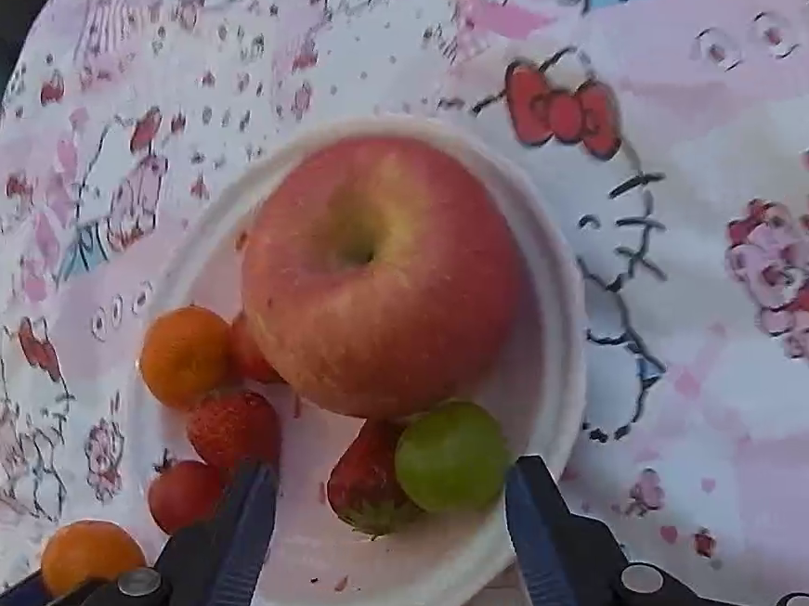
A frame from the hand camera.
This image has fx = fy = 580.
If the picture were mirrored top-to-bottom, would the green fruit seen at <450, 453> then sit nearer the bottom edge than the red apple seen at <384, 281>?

No

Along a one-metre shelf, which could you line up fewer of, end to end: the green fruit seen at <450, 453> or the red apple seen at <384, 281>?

The red apple

